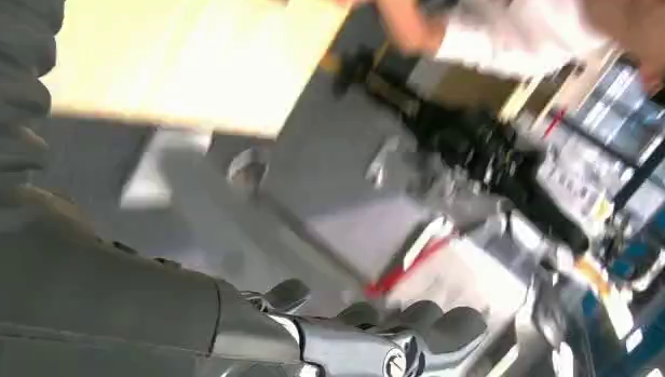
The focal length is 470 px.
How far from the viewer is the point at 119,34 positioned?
0.418 metres

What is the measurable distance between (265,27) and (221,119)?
126mm

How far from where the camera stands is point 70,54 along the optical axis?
39.4 centimetres

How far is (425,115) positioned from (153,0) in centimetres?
195.8

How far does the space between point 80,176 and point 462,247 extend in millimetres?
6513

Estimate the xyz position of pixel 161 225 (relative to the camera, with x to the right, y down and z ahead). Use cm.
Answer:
(-71.5, 15.5, 201.2)

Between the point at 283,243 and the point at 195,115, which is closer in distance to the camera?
the point at 195,115

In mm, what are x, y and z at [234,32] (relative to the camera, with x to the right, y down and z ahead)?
(-108, -173, 529)

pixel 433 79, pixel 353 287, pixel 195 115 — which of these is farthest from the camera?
pixel 433 79

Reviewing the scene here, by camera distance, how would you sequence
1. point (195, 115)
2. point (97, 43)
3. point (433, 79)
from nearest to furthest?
point (97, 43) < point (195, 115) < point (433, 79)

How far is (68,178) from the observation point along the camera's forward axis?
4.831 feet

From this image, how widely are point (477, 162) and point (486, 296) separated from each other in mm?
5582

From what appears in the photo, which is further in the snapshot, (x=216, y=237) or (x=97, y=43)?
(x=216, y=237)

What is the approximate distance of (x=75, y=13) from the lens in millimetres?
378

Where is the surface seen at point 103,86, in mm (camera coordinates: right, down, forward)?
(-208, -92, 438)

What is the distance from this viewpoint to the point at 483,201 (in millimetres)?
1926

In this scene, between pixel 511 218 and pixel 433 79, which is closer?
pixel 511 218

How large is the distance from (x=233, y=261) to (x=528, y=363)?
6.623m

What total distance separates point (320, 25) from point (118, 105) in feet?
0.997

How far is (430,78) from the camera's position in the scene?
3153mm

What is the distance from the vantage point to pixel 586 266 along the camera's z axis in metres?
1.904

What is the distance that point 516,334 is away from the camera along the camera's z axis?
684.6 centimetres

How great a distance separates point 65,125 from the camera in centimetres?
136.2
